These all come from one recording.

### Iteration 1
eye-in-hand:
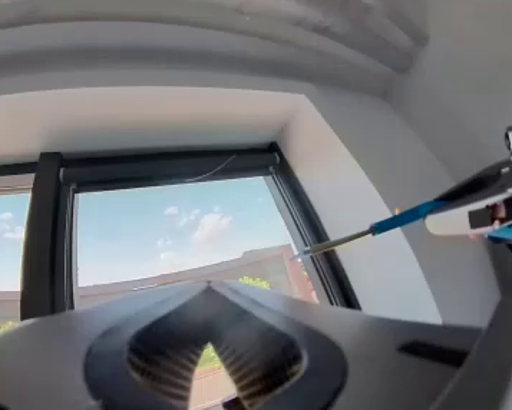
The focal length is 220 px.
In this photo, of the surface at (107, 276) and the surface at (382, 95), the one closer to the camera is the surface at (107, 276).
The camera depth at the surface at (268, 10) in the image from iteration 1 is 60.2cm.

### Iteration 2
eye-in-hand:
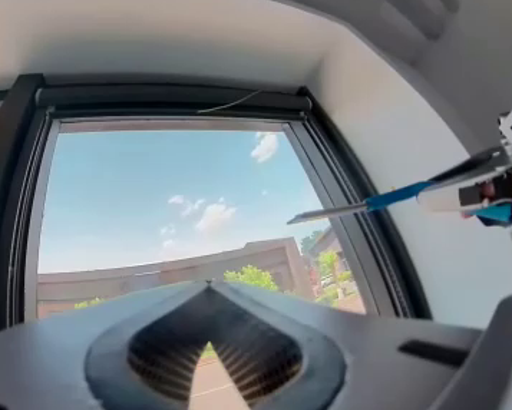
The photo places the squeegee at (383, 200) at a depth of 26.4cm.
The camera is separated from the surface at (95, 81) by 42.3cm.
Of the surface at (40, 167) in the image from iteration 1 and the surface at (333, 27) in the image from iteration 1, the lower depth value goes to the surface at (40, 167) in the image from iteration 1.

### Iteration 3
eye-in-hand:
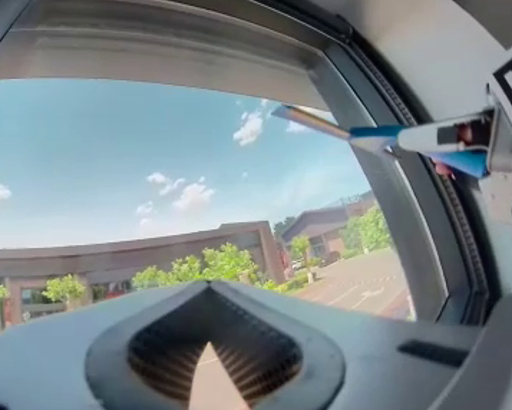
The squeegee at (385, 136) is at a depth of 25.8cm.
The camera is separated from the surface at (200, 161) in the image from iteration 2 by 55.1cm.
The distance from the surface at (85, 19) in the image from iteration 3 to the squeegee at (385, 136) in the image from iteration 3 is 57.3cm.
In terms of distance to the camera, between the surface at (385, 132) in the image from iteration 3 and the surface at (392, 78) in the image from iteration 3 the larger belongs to the surface at (392, 78) in the image from iteration 3.
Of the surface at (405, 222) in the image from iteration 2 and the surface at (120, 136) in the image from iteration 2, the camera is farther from the surface at (405, 222) in the image from iteration 2.
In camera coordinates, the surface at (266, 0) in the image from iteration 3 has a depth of 34.4cm.
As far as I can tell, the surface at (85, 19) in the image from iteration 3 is 24.5cm from the camera.
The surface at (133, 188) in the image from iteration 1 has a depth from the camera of 67.1cm.
